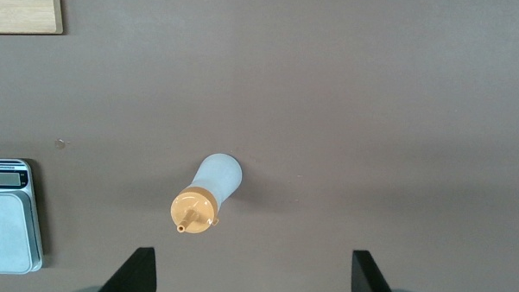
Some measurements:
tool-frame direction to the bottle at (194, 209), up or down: Down
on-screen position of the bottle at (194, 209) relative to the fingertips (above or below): Above
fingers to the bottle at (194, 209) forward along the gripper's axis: 22.5 cm
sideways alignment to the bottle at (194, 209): Left: 8.5 cm
